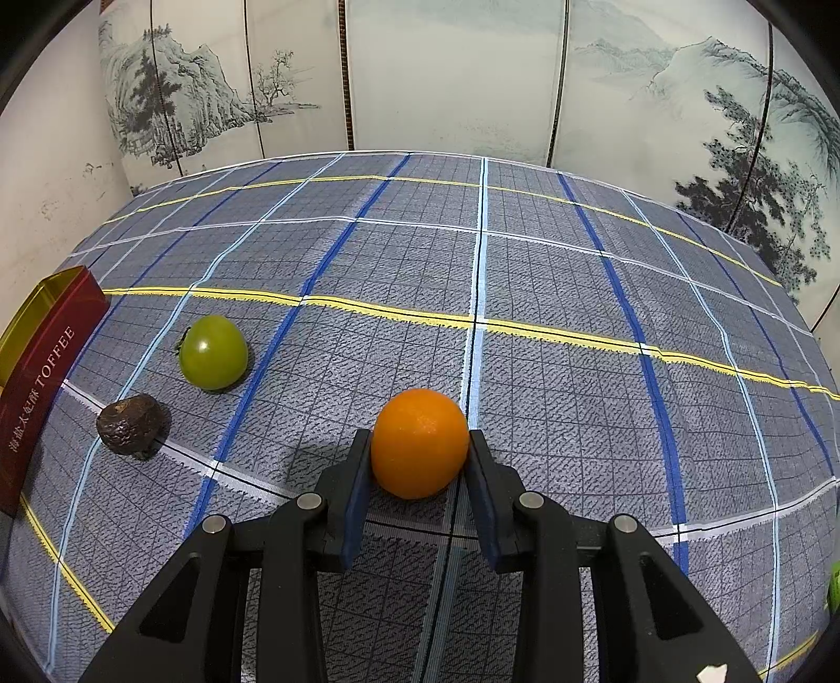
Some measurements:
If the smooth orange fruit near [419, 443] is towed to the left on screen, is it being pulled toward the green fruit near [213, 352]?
yes
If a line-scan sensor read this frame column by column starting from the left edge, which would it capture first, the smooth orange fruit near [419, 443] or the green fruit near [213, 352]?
the green fruit
